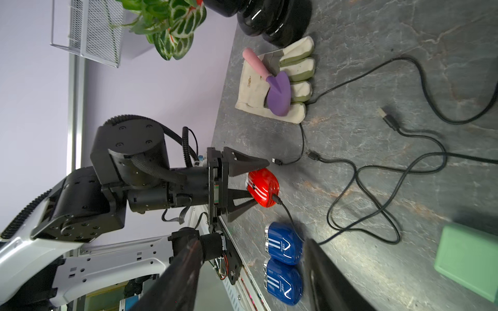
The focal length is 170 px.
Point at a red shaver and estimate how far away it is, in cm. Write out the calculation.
Pixel: (264, 188)
Edges: (252, 171), (276, 203)
Apparent size = √((276 - 252)² + (203 - 171)²) = 40 px
Actual size ≈ 5.8 cm
Distance = focal length · actual size / apparent size = 170 · 5.8 / 40 = 24.6 cm
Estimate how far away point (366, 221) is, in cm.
21.7
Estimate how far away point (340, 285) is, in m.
0.06
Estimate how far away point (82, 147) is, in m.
0.51
